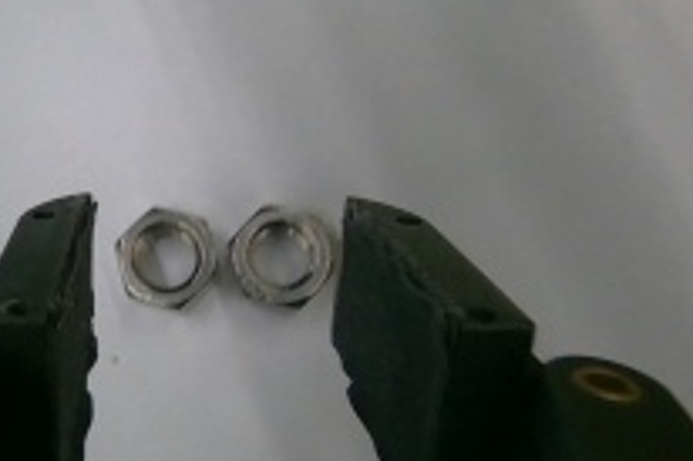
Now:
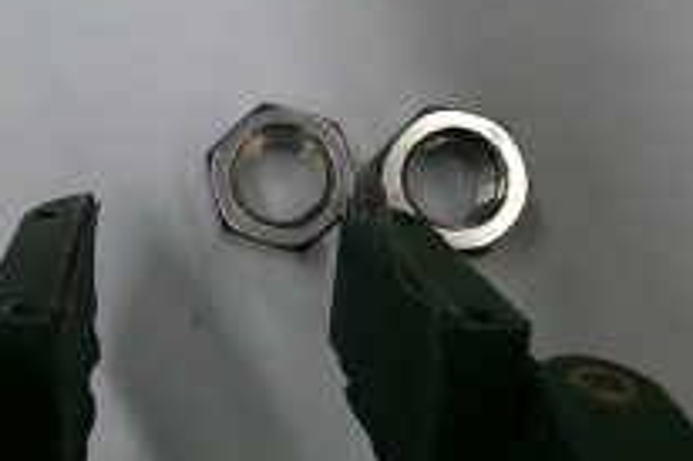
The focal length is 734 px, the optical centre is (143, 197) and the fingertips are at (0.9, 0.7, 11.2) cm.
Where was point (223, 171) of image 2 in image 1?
[126, 254]
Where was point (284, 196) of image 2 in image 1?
[172, 270]
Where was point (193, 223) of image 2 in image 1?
[111, 289]
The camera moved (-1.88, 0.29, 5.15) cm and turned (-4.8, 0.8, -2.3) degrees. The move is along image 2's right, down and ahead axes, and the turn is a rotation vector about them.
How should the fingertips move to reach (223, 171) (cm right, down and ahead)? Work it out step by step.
In image 1: (126, 254)
Lens distortion: small
Without the rotation = (126, 254) rotated by (4.8, -0.8, 2.3) degrees = (115, 191)
Shift in x = 115 - 223 = -108 px
Pixels from centre = 115 - 143 = -28 px
Depth = (focal length * move right - pixels from centre * move ahead) / shift = (734 * (-1.88) - (-28) * 5.15) / (-108) = (-1379.92 - (-144.2)) / (-108) = -1235.72 / (-108) = 11.4 cm
Right of the camera = (x - centre x) * depth / focal length = (223 - 143) * 11.4 / 734 = 1.2 cm
Down from the camera = (y - centre y) * depth / focal length = (171 - 197) * 11.4 / 734 = -0.4 cm
From the fingertips = (right, down, depth) - fingertips = (1.2, -0.4, 11.4) - (0.9, 0.7, 11.2) = (0.3, -1.1, 0.2) cm
Between the fingers? maybe
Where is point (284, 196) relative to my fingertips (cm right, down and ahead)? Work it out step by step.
In image 1: (172, 270)
Lens distortion: small
Without the rotation = (172, 270) rotated by (4.8, -0.8, 2.3) degrees = (160, 209)
Shift in x = 160 - 284 = -124 px
Pixels from centre = 160 - 143 = 17 px
Depth = (focal length * move right - pixels from centre * move ahead) / shift = (734 * (-1.88) - 17 * 5.15) / (-124) = (-1379.92 - 87.55) / (-124) = -1467.47 / (-124) = 11.8 cm
Right of the camera = (x - centre x) * depth / focal length = (284 - 143) * 11.8 / 734 = 2.3 cm
Down from the camera = (y - centre y) * depth / focal length = (196 - 197) * 11.8 / 734 = 0.0 cm
From the fingertips = (right, down, depth) - fingertips = (2.3, 0.0, 11.8) - (0.9, 0.7, 11.2) = (1.4, -0.7, 0.6) cm
Between the fingers? maybe
